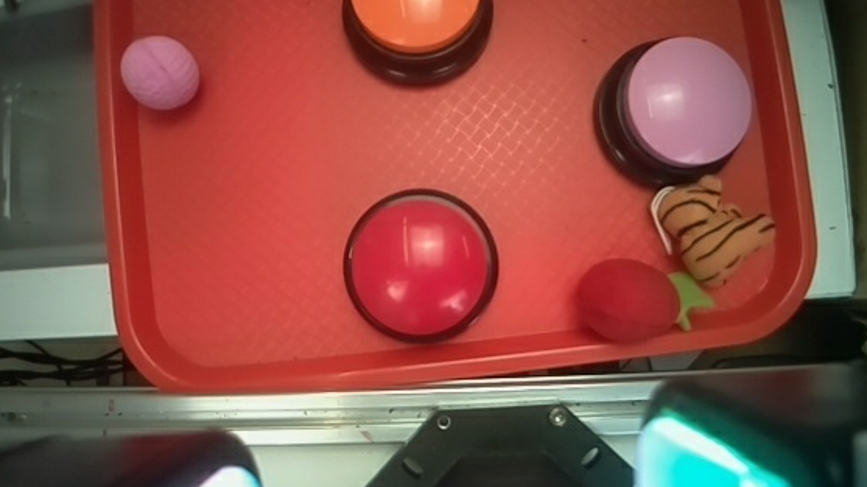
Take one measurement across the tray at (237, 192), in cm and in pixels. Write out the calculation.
Physical size ≈ 40.9 cm
Edge pixels: (101, 155), (795, 108)
Size in pixels = sqrt((795 - 101)^2 + (155 - 108)^2) = 696 px
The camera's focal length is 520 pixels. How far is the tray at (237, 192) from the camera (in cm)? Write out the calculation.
Depth = focal length * physical size / size in pixels = 520 * 40.9 / 696 = 30.6 cm
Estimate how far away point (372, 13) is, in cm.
27.1
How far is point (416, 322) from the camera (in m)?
0.27
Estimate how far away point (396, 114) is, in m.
0.30
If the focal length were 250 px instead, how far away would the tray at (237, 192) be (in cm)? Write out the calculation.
Depth = focal length * physical size / size in pixels = 250 * 40.9 / 696 = 14.7 cm
